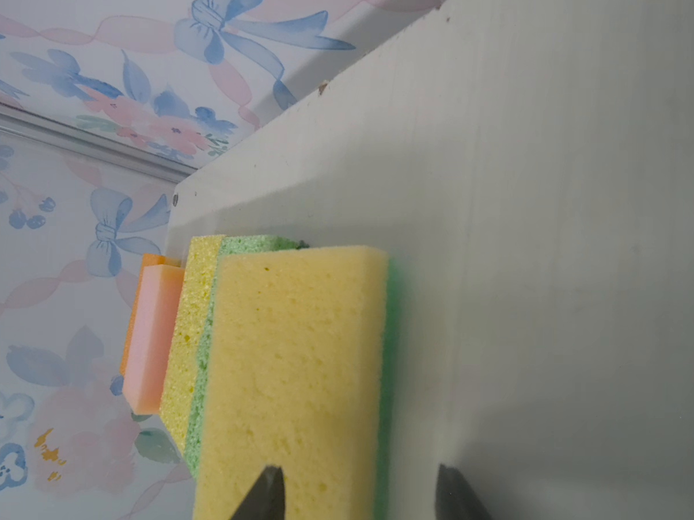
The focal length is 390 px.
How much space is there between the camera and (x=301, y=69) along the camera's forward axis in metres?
0.43

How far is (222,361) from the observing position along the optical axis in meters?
0.14

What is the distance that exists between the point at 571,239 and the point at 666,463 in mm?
43

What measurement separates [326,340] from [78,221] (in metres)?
0.70

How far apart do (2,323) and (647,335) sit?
766mm

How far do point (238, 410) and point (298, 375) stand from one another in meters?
0.03

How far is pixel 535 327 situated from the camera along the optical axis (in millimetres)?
87

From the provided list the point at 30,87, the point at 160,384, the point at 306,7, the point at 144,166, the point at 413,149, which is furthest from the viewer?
the point at 144,166

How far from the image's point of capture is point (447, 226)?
0.11 m

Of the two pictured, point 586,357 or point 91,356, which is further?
point 91,356

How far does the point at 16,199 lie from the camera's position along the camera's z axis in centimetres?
61.2

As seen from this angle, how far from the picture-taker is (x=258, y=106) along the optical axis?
51.4 centimetres

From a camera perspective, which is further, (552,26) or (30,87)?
(30,87)

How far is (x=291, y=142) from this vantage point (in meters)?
0.21

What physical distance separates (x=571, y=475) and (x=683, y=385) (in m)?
0.03

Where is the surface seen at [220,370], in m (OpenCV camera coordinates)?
(-0.045, 0.037, 0.140)

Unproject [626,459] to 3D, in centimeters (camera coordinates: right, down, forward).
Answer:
(5.2, 3.5, 6.9)

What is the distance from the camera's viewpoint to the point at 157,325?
0.29 metres

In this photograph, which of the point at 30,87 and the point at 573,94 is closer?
the point at 573,94

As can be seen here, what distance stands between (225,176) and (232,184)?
2.0cm

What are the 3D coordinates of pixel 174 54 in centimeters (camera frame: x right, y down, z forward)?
(-18.9, -21.1, 43.6)

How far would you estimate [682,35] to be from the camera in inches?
2.93

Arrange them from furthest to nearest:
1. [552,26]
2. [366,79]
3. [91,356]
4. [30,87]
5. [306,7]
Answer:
1. [91,356]
2. [30,87]
3. [306,7]
4. [366,79]
5. [552,26]
